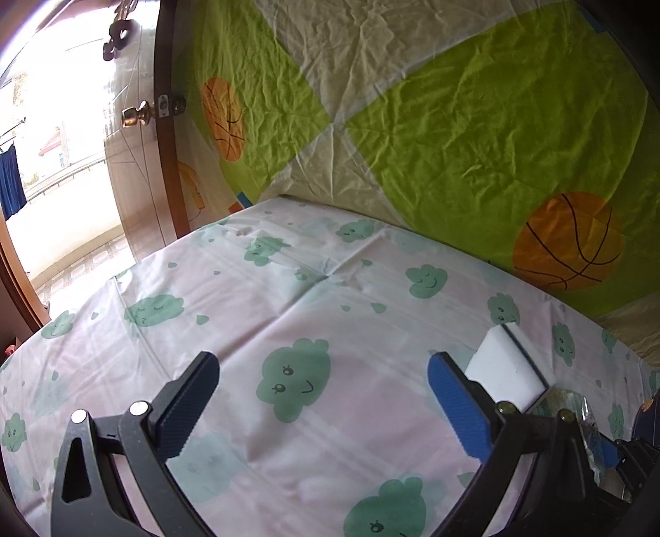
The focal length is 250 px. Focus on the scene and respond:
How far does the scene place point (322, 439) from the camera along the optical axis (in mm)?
129

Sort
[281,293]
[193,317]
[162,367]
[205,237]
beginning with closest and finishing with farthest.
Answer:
[162,367], [193,317], [281,293], [205,237]

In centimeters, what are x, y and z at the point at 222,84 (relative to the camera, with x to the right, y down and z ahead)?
(-17.3, -34.3, 31.2)

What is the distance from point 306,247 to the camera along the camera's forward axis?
29.2 centimetres

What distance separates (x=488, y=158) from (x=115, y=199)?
131.3 cm

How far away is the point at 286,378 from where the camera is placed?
0.525 ft

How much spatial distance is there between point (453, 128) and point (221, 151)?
0.414 metres

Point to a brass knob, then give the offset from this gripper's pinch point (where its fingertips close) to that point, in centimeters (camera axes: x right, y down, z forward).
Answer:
[136, 116], offset (-42.5, -41.5, 23.2)

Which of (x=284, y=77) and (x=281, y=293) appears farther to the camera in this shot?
(x=284, y=77)

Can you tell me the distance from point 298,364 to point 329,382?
26mm

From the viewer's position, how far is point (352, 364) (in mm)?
172

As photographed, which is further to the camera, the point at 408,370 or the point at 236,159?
the point at 236,159

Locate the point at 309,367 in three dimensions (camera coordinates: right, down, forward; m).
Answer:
(-0.009, 0.059, 0.168)

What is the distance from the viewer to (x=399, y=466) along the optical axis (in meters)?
0.113

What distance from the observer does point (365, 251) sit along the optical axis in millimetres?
293

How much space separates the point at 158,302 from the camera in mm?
209

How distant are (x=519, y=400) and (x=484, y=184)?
0.212m

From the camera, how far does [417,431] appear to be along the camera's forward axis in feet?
0.431
